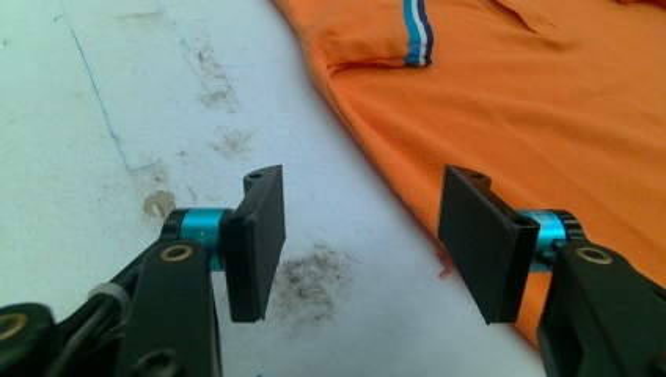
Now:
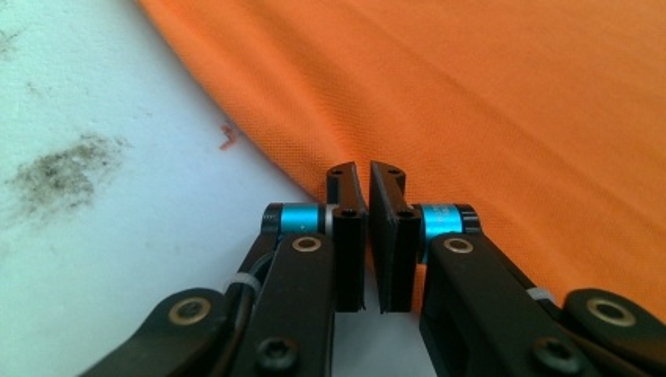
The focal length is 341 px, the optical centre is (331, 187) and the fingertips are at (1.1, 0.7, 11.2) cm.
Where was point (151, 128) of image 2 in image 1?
[373, 245]
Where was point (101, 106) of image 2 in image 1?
[326, 215]
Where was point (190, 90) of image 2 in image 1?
[401, 209]
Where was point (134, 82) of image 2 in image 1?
[350, 194]
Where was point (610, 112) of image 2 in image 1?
out of view
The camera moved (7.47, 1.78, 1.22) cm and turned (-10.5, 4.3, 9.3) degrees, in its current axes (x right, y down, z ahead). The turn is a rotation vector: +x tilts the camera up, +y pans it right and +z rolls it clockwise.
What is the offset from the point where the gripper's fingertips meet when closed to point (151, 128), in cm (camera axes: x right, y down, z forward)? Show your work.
In image 1: (373, 245)
Lens distortion: small
With the camera's turn undone = (373, 245) rotated by (10.5, -4.3, -9.3) degrees = (351, 177)
Shift in x = 351 - 151 = 200 px
Pixels from centre = 351 - 331 = 20 px
Depth = (focal length · move right - pixels from centre · move ahead) / shift = (341 · 7.47 - 20 · 1.22) / 200 = (2547.27 - 24.4) / 200 = 2522.87 / 200 = 12.6 cm
Right of the camera = (x - centre x) · depth / focal length = (151 - 331) · 12.6 / 341 = -6.7 cm
Down from the camera = (y - centre y) · depth / focal length = (128 - 187) · 12.6 / 341 = -2.2 cm
From the fingertips = (right, down, depth) - fingertips = (-6.7, -2.2, 12.6) - (1.1, 0.7, 11.2) = (-7.8, -2.9, 1.4) cm
Would closing now pinch that exact spot? no
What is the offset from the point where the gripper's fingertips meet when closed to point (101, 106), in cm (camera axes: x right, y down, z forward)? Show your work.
In image 1: (326, 215)
Lens distortion: small
With the camera's turn undone = (326, 215) rotated by (10.5, -4.3, -9.3) degrees = (300, 155)
Shift in x = 300 - 101 = 199 px
Pixels from centre = 300 - 331 = -31 px
Depth = (focal length · move right - pixels from centre · move ahead) / shift = (341 · 7.47 - (-31) · 1.22) / 199 = (2547.27 - (-37.82)) / 199 = 2585.09 / 199 = 13.0 cm
Right of the camera = (x - centre x) · depth / focal length = (101 - 331) · 13.0 / 341 = -8.8 cm
Down from the camera = (y - centre y) · depth / focal length = (106 - 187) · 13.0 / 341 = -3.1 cm
From the fingertips = (right, down, depth) - fingertips = (-8.8, -3.1, 13.0) - (1.1, 0.7, 11.2) = (-9.9, -3.8, 1.8) cm
Would closing now pinch that exact spot? no
